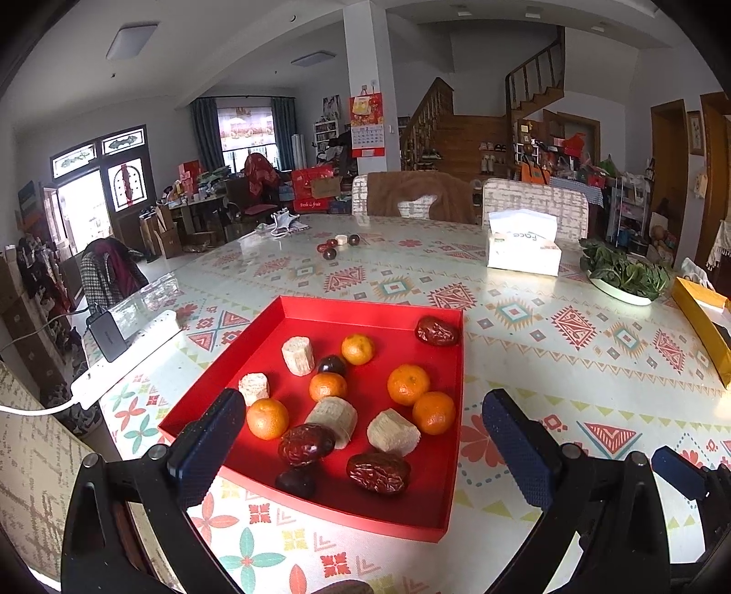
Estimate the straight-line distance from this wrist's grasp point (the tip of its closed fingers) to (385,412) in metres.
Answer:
0.078

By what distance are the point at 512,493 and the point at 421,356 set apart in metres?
0.170

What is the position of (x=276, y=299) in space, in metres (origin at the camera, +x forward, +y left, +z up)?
(0.360, 0.116, 0.011)

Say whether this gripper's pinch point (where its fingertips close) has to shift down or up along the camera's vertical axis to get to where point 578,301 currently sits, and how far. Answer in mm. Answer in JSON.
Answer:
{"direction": "up", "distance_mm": 46}

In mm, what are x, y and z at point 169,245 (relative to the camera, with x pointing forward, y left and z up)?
(3403, 2931, 945)

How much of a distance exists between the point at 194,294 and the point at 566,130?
5.187m

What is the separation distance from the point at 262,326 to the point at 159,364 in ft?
0.553

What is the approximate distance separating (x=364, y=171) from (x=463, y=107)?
3151mm

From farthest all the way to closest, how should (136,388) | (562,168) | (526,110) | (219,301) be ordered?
(526,110)
(562,168)
(219,301)
(136,388)

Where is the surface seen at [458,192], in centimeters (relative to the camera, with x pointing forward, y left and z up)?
(91.3, -33.6, 41.7)

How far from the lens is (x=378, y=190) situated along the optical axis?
3.357 ft

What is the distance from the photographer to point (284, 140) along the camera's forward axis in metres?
6.058

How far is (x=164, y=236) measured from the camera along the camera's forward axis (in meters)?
3.309

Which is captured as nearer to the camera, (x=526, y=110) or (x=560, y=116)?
(x=560, y=116)

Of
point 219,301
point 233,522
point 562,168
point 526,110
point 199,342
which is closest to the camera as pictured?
point 233,522

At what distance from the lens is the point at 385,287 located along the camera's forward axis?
0.441 metres

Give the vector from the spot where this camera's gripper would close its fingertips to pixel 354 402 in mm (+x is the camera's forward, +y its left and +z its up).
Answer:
(116, 9, -51)

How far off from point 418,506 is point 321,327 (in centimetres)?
24.4

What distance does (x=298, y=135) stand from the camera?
6102 millimetres

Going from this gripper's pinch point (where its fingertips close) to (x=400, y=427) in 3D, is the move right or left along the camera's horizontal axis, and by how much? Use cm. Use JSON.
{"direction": "right", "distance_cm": 2.6}

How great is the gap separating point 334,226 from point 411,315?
0.560 m

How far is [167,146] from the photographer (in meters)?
3.579

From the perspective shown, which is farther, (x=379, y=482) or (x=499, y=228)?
(x=499, y=228)

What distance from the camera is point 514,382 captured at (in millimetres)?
246

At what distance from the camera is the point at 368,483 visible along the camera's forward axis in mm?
163

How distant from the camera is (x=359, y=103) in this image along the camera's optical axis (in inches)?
86.35
